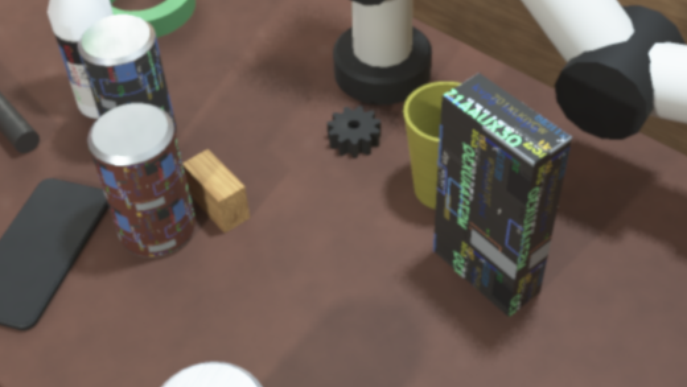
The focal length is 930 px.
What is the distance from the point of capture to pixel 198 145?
865 millimetres

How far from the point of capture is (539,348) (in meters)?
0.713

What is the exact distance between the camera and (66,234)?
790mm

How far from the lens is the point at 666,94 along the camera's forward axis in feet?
2.241

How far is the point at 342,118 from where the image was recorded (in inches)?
33.68

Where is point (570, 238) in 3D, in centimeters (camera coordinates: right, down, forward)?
(18.9, 3.7, 78.0)

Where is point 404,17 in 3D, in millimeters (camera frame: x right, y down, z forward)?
(56, -161, 845)

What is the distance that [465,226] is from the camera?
71.1 centimetres

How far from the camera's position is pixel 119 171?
0.696 meters

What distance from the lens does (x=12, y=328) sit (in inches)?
29.02

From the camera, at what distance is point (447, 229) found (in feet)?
2.416
